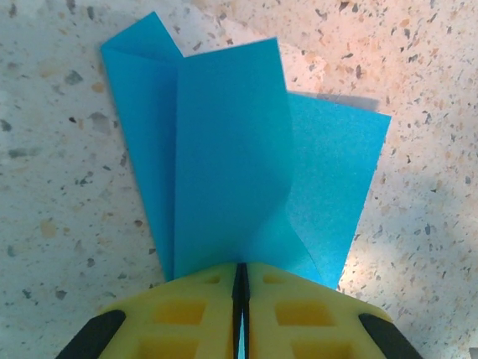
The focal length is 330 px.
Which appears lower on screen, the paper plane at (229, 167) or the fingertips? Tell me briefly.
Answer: The fingertips are lower in the camera image.
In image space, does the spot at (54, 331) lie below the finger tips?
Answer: Yes.
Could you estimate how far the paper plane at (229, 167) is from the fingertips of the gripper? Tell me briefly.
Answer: Distance from the claw tips to the paper plane at (229, 167) is estimated at 34 millimeters.
